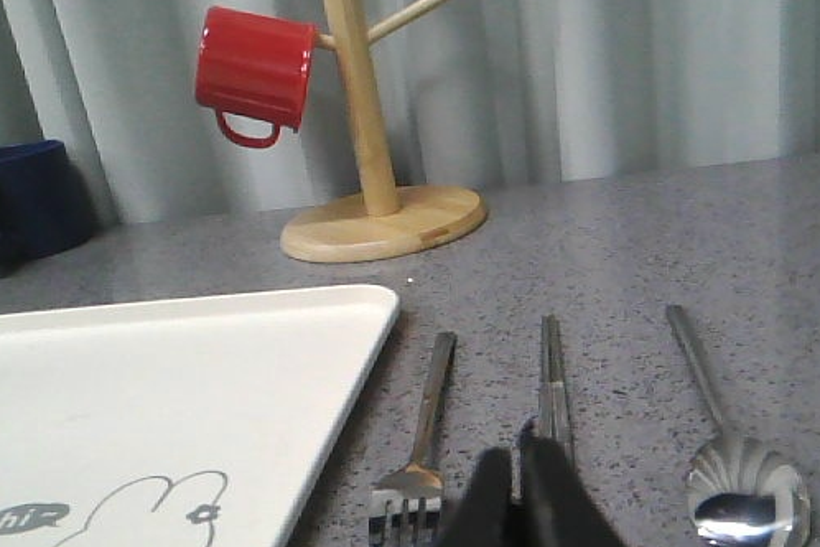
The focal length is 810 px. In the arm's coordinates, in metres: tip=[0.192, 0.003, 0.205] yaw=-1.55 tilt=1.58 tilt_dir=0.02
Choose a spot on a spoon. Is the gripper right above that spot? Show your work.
Spoon: pixel (748, 495)
Spot straight below the gripper: below the image
Offset right in the image ~ 0.059 m
Offset up in the image ~ 0.118 m
Image right, in the arm's axes = (cos(yaw), sin(yaw)) = (cos(-1.55), sin(-1.55)) = (0.021, -1.000)
Image up, in the arm's axes = (-sin(yaw), cos(yaw)) = (1.000, 0.021)
Move = offset right * image right + offset up * image up = 0.059 * (0.021, -1.000) + 0.118 * (1.000, 0.021) = (0.119, -0.057) m
Goal = tip + move = (0.192, 0.003) + (0.119, -0.057) = (0.311, -0.054) m
Distance to move = sqrt(0.119**2 + (-0.057)**2) = 0.132 m
Lined up (within 0.02 m)? 0.132 >= 0.02, so no
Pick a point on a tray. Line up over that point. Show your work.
Tray: pixel (162, 434)
Spot straight below the gripper: below the image
Offset right in the image ~ -0.167 m
Offset up in the image ~ 0.207 m
Image right, in the arm's axes = (cos(yaw), sin(yaw)) = (cos(-1.55), sin(-1.55)) = (0.021, -1.000)
Image up, in the arm's axes = (-sin(yaw), cos(yaw)) = (1.000, 0.021)
Move = offset right * image right + offset up * image up = -0.167 * (0.021, -1.000) + 0.207 * (1.000, 0.021) = (0.203, 0.171) m
Goal = tip + move = (0.192, 0.003) + (0.203, 0.171) = (0.395, 0.174) m
Distance to move = sqrt(0.203**2 + 0.171**2) = 0.265 m
Lined up already (within 0.02 m)? 0.265 >= 0.02, so no
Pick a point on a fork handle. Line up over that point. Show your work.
Fork handle: pixel (443, 341)
Spot straight below the gripper: below the image
Offset right in the image ~ -0.049 m
Offset up in the image ~ 0.268 m
Image right, in the arm's axes = (cos(yaw), sin(yaw)) = (cos(-1.55), sin(-1.55)) = (0.021, -1.000)
Image up, in the arm's axes = (-sin(yaw), cos(yaw)) = (1.000, 0.021)
Move = offset right * image right + offset up * image up = -0.049 * (0.021, -1.000) + 0.268 * (1.000, 0.021) = (0.267, 0.055) m
Goal = tip + move = (0.192, 0.003) + (0.267, 0.055) = (0.459, 0.058) m
Distance to move = sqrt(0.267**2 + 0.055**2) = 0.273 m
Lined up already (within 0.02 m)? 0.273 >= 0.02, so no
